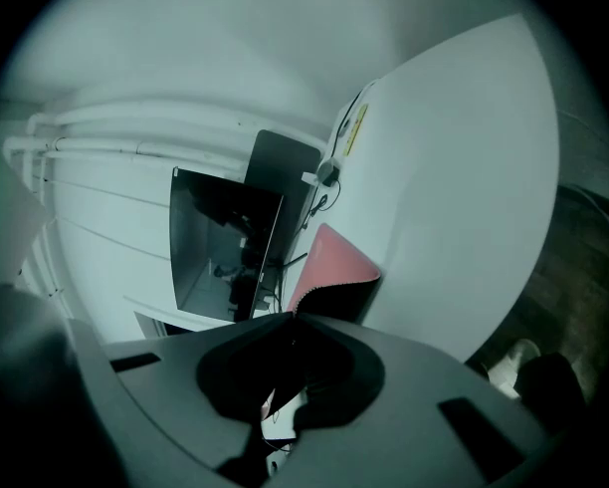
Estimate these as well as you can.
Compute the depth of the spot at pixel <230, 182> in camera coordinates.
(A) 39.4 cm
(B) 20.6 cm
A

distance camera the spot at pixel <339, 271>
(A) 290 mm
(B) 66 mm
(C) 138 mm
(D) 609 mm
A

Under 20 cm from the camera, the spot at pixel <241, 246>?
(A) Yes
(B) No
B

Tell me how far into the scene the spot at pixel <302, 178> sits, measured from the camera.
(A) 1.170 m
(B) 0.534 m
B

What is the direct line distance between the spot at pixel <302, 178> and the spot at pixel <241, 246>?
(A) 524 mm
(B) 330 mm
B

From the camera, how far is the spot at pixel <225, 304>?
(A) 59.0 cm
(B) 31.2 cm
A

